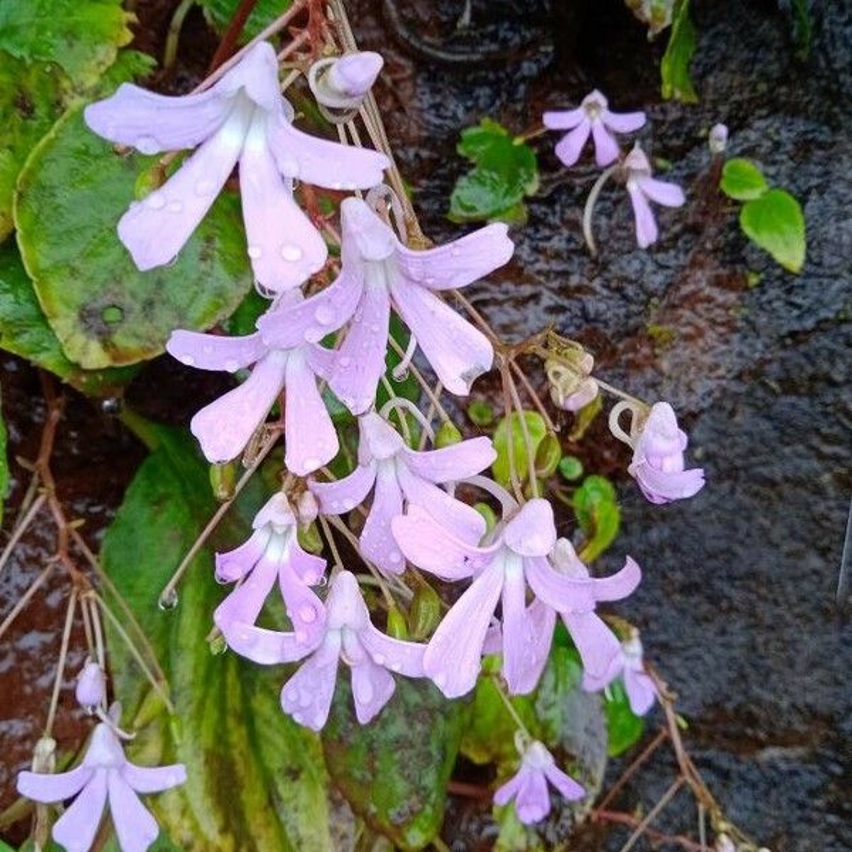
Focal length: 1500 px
1. I'm wondering how far the purple-veined petal at pixel (463,635) is from the green leaf at pixel (205,686).
4.3 cm
2. I'm wondering how far the point at (770,311) is from the large round leaf at pixel (102,266).
7.8 cm
3. Answer this for the image: the green leaf at pixel (205,686) closer to the camera than the purple-veined petal at pixel (463,635)?
no
4. What is the distance between the point at (827,440) and the point at (821,222), measured point to point?
2.5 cm
5. What's the depth of the large round leaf at pixel (102,266) in this frame?
12.6 cm
